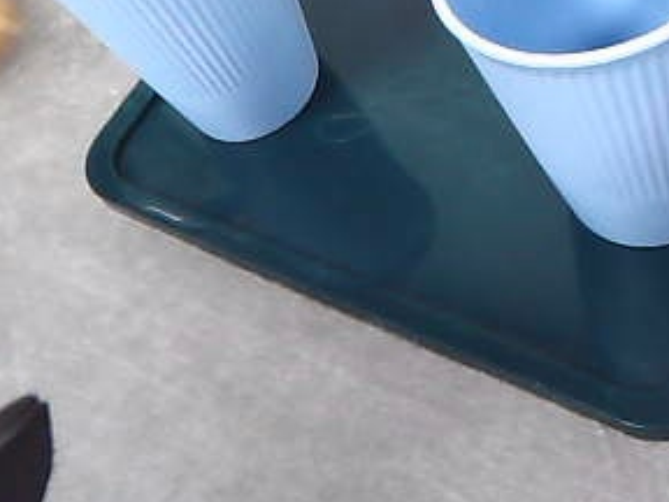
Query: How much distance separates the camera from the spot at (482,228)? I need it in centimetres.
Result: Around 34.9 centimetres.
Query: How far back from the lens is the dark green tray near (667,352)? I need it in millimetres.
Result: Roughly 304 millimetres.
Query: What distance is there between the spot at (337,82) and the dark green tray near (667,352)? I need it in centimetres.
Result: Estimated: 17.0 centimetres.
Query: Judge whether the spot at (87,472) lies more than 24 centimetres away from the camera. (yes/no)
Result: yes
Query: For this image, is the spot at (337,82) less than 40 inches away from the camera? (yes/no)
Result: yes
